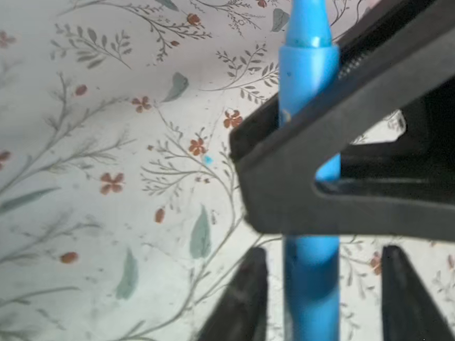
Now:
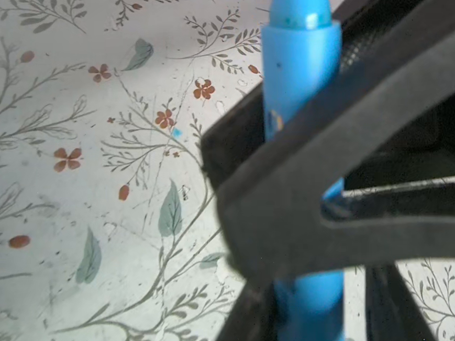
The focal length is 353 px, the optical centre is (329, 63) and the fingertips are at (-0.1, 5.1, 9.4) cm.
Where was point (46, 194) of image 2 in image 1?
[93, 215]
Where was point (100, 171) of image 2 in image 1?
[140, 194]
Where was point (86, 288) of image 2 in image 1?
[124, 305]
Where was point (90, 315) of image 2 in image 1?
[127, 330]
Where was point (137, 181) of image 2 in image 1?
[172, 205]
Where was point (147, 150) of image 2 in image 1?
[181, 176]
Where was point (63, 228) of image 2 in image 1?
[106, 247]
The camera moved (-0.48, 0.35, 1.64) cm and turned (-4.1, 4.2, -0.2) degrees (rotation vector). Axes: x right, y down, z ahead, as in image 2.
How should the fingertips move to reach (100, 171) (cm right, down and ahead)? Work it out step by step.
Same point in image 1: (140, 194)
Lens distortion: small, but non-square pixels can throw off triangulation
Depth by eye ≈ 21.2 cm
Right of the camera ≈ -13.6 cm
Down from the camera ≈ 6.1 cm
From the fingertips = (right, down, depth) − fingertips = (-13.6, 6.1, 21.2) − (-0.1, 5.1, 9.4) = (-13.5, 1.0, 11.8) cm
Would the fingertips close on that exact spot? no
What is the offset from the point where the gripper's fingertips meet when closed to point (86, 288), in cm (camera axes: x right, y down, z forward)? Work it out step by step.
Same point in image 1: (124, 305)
Lens distortion: small, but non-square pixels can throw off triangulation
Depth by eye ≈ 18.7 cm
Right of the camera ≈ -12.8 cm
Down from the camera ≈ 11.2 cm
From the fingertips = (right, down, depth) − fingertips = (-12.8, 11.2, 18.7) − (-0.1, 5.1, 9.4) = (-12.7, 6.1, 9.3) cm
Would the fingertips close on that exact spot? no
